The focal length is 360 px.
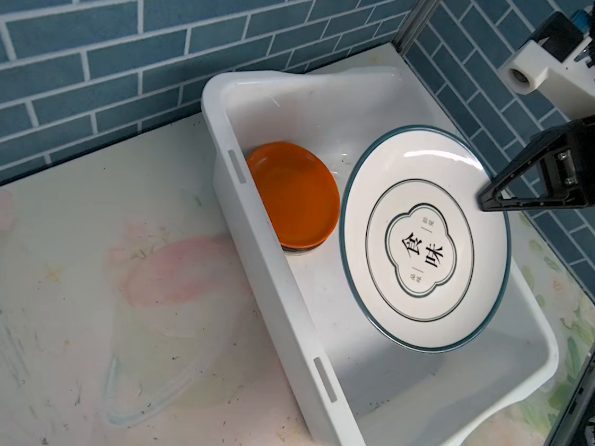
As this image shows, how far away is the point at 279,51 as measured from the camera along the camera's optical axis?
1.995 ft

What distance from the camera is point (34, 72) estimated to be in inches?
14.04

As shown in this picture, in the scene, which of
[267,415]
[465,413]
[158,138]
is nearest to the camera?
[465,413]

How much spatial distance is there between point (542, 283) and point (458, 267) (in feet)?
1.685

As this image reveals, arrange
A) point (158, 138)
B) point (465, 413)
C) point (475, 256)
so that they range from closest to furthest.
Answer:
point (475, 256) < point (465, 413) < point (158, 138)

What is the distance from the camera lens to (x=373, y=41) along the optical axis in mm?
815

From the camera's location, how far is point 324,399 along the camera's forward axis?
290 millimetres

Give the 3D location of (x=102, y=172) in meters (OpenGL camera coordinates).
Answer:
(-0.251, 0.057, -0.458)

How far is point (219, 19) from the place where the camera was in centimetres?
47.0

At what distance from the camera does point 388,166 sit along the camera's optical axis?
0.986 ft

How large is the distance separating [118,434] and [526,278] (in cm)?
72.2

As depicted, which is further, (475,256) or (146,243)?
(146,243)

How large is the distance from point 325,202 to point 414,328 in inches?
10.62

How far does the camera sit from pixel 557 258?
75.7 centimetres

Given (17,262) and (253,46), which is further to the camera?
(253,46)

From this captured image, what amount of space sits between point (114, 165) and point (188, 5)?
19.7 cm

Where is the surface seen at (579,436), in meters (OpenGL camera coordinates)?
(0.468, -0.331, -0.570)

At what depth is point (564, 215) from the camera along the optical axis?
0.788 m

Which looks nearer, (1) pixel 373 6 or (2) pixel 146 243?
(2) pixel 146 243

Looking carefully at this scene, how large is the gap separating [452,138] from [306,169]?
24.3cm

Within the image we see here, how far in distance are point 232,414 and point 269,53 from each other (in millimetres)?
496

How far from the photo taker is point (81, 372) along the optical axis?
1.151 feet

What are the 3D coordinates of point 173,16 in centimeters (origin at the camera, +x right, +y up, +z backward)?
(-13.8, 20.7, -42.1)
